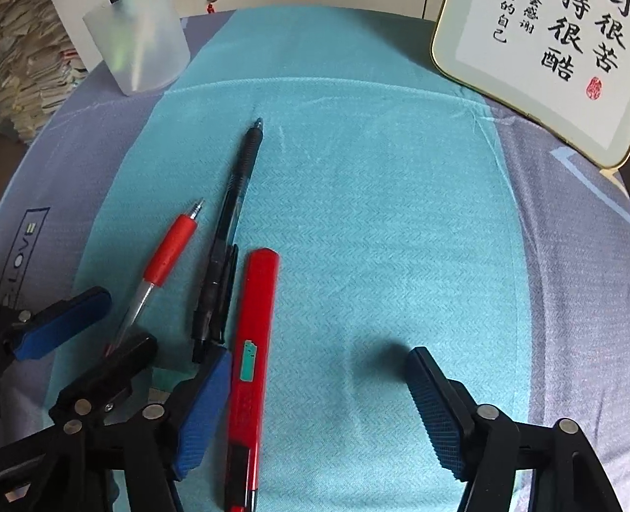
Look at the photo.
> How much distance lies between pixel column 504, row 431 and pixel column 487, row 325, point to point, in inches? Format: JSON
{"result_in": 2.8}
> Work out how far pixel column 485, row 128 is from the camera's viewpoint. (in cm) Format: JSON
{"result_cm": 17.0}
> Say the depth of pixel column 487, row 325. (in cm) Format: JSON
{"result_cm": 12.1}
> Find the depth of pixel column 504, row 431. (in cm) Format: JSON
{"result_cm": 5.7}
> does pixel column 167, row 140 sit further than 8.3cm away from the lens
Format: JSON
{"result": true}
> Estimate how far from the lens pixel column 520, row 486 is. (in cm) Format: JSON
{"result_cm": 8.5}
